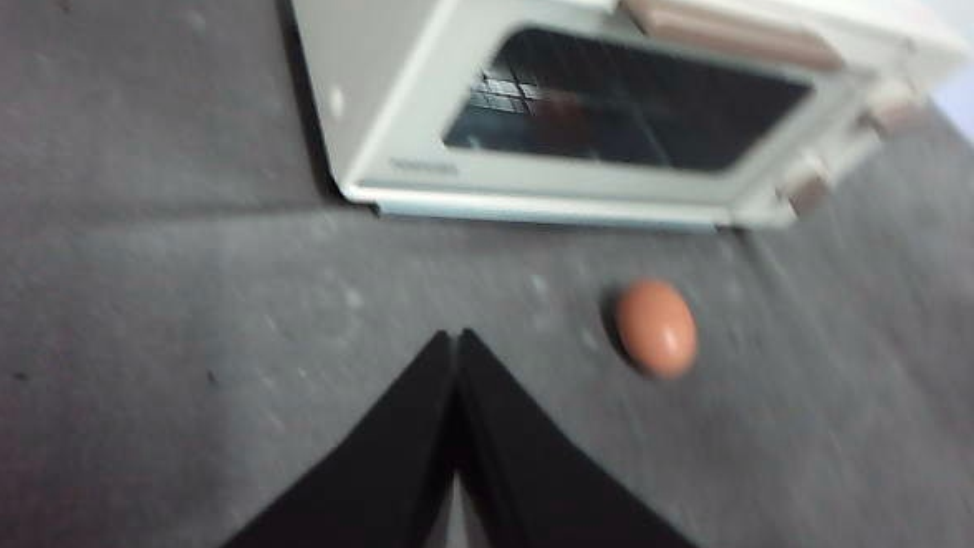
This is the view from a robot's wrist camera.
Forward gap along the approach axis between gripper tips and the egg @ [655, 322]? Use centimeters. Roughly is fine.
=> about 28 cm
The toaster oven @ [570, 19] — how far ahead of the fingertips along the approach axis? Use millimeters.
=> about 250 mm
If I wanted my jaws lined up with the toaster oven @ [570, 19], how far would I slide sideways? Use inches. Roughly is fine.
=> 2 in to the right
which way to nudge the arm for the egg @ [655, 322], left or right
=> right
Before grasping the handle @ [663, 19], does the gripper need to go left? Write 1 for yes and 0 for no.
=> 0
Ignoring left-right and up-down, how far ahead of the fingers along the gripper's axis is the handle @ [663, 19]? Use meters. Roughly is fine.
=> about 0.23 m
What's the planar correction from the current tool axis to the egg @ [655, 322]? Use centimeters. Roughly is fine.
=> 12 cm to the right, 17 cm down
